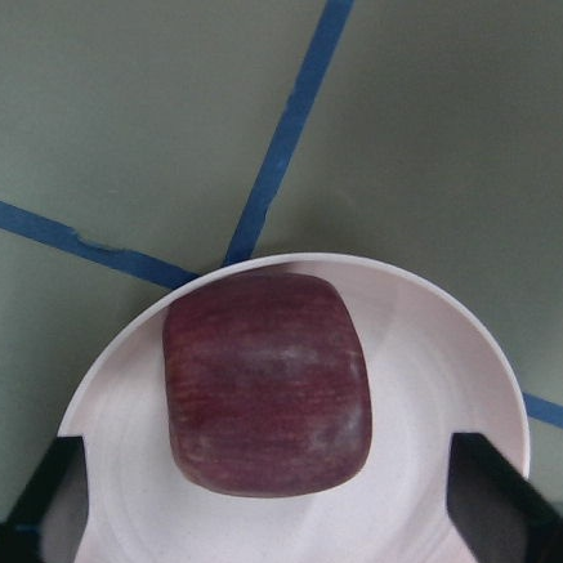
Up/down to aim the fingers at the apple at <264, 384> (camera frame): up
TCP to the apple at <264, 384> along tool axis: 0.6in
